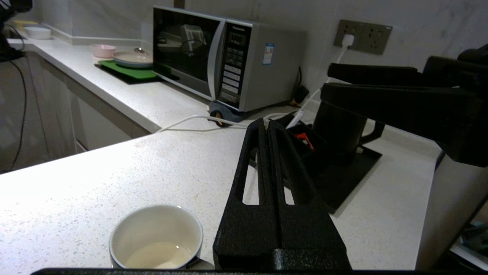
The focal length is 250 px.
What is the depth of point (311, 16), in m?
0.903
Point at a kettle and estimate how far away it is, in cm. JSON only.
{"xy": [339, 128], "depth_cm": 61.9}
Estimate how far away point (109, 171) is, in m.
0.475
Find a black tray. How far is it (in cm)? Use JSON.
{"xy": [358, 172], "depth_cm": 61.5}
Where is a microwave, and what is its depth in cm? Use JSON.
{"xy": [221, 65], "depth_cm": 76.2}
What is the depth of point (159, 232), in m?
0.301
